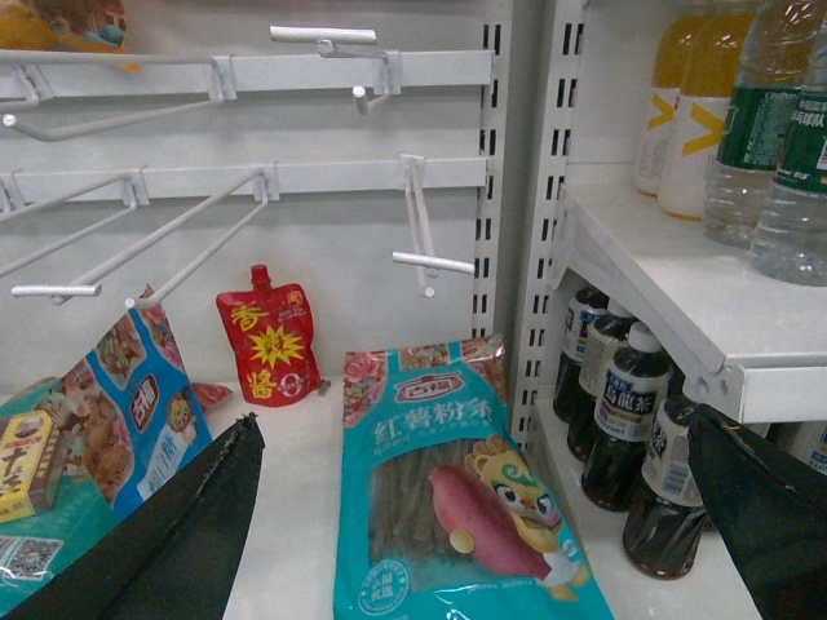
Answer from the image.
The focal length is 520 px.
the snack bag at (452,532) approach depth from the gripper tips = 19.1 centimeters
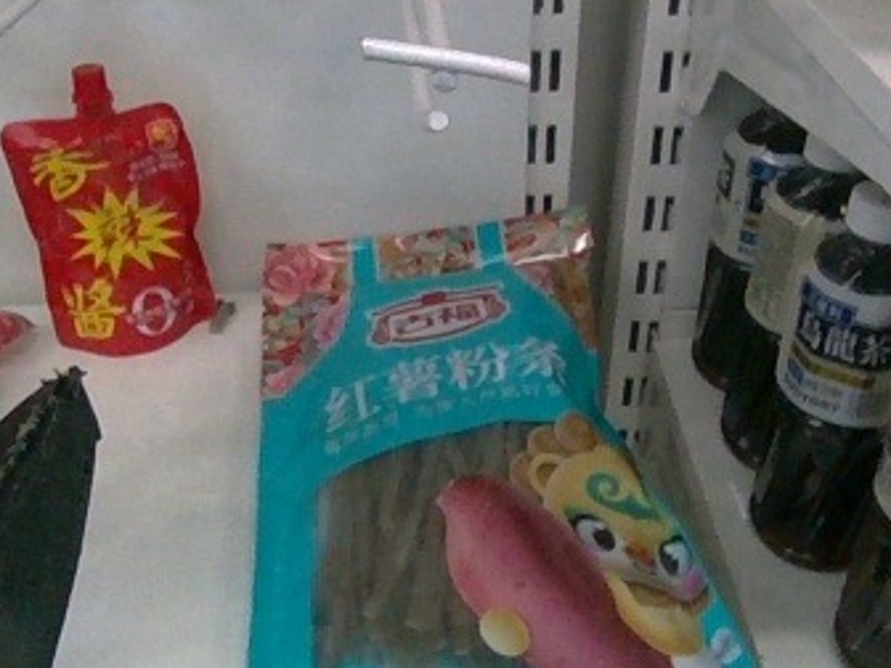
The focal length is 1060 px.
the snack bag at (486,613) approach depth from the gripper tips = 19.1 centimeters
